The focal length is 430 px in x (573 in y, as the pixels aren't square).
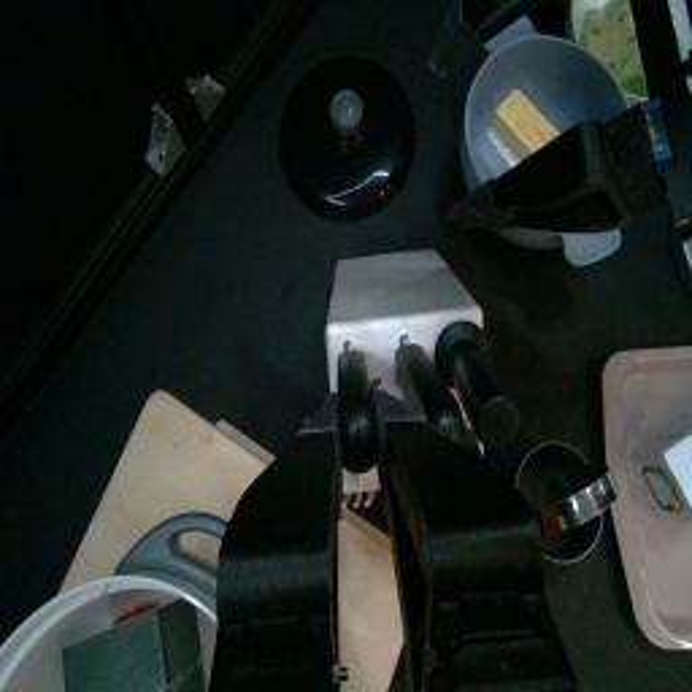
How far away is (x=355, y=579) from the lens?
0.193 m

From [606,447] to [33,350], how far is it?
42.7 cm

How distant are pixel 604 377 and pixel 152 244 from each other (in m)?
0.361

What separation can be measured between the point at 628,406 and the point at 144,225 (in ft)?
1.272

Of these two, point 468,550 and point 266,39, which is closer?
point 468,550

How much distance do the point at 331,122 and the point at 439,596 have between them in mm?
328

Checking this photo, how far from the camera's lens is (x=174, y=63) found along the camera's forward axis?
0.309 metres

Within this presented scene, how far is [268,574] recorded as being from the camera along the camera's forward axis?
2.73 inches

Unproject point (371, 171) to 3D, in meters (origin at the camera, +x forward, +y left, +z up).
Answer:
(0.342, -0.020, 0.108)

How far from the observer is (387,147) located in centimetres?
34.5

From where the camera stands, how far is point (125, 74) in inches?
11.37

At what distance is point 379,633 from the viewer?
0.189m

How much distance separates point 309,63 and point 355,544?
0.317m

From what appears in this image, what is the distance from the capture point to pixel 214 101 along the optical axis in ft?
1.139

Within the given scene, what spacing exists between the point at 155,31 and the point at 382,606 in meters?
0.306

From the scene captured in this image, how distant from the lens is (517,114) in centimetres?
32.4

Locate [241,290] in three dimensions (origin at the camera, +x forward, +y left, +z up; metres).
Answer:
(0.339, 0.084, 0.035)

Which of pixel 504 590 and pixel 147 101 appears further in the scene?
pixel 147 101

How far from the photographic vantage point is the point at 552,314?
0.325 meters

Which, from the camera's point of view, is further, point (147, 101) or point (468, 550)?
point (147, 101)

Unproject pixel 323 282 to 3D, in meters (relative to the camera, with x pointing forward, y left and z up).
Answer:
(0.338, 0.019, 0.040)
